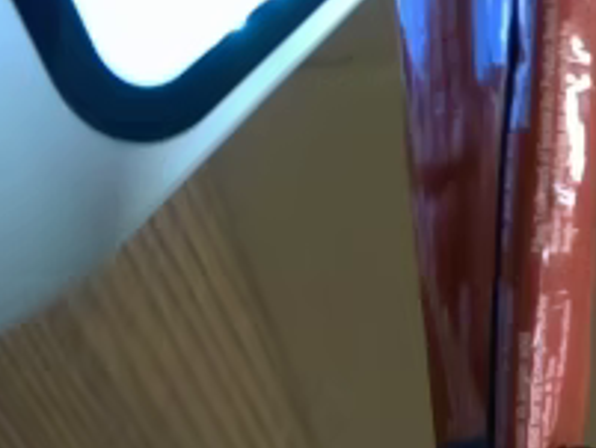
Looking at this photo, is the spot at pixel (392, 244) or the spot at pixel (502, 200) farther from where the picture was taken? The spot at pixel (392, 244) is the more distant one.
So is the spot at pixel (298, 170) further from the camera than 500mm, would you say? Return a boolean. False
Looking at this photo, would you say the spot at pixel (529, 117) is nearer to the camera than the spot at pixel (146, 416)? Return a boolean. True
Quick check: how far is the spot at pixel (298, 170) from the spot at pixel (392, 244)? approx 37mm
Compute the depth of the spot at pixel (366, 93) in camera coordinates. 264mm, roughly.
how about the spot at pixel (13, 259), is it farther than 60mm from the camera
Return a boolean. True
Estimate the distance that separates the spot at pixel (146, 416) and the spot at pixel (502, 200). approx 159mm
